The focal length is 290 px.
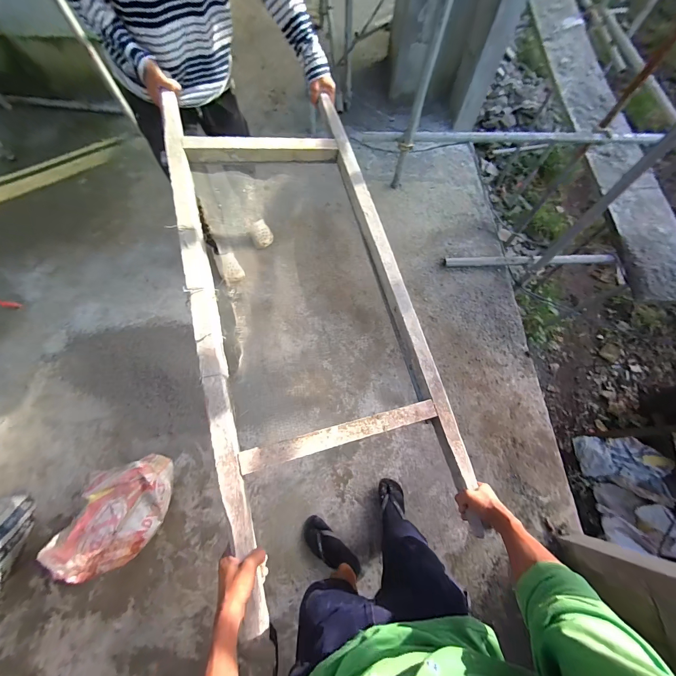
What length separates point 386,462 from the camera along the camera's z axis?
4.310ft

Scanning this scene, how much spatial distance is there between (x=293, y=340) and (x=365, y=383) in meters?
0.431

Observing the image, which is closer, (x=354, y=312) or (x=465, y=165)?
(x=354, y=312)

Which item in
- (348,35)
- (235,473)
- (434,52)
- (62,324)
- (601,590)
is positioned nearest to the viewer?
(235,473)

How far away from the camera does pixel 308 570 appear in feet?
3.720

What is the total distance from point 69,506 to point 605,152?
348.7 centimetres

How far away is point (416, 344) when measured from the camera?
0.739 m

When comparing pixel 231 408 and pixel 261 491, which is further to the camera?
pixel 261 491

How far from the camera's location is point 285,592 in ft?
3.650

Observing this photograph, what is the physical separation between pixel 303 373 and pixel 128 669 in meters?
1.217

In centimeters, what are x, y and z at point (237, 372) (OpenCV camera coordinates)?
(-23.0, 7.8, 67.1)

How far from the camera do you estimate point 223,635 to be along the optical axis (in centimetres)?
43.6

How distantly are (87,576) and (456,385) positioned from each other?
1546 millimetres

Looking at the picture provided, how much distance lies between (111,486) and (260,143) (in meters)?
1.200

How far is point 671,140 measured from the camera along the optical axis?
0.977 m

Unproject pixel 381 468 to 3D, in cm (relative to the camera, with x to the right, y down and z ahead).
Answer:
(19.3, 58.2, 130.3)

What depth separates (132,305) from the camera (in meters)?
1.571

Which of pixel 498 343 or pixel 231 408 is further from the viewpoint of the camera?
pixel 498 343

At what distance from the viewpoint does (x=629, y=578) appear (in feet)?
2.979

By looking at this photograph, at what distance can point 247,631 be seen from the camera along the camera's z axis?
1.666ft

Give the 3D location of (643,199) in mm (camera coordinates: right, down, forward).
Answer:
(1804, -817, 1732)

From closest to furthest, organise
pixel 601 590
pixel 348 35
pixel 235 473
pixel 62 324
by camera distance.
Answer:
pixel 235 473, pixel 601 590, pixel 62 324, pixel 348 35

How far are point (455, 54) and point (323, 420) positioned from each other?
8.281 ft
